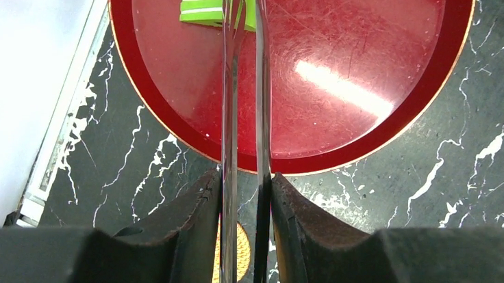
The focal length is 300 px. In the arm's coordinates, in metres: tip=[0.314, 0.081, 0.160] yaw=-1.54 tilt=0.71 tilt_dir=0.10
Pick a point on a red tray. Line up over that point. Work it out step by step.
Red tray: at (368, 31)
Where the gripper would land: (254, 134)
Gap right in the picture ≈ 0.102 m
Gap up in the picture ≈ 0.095 m
Picture right, in the arm's axes = (cos(yaw), sin(yaw)) = (cos(-1.54), sin(-1.54)) = (0.031, -1.000)
Picture up, in the arm's axes = (-sin(yaw), cos(yaw)) = (1.000, 0.031)
Move = gap right · picture right + gap up · picture up = 0.102 · (0.031, -1.000) + 0.095 · (1.000, 0.031) = (0.098, -0.099) m
Goal = tip + move = (0.314, 0.081) + (0.098, -0.099) = (0.412, -0.018) m
Distance to move = √(0.098² + (-0.099)²) = 0.139 m
Already lined up (within 0.02 m)? 0.139 ≥ 0.02, so no
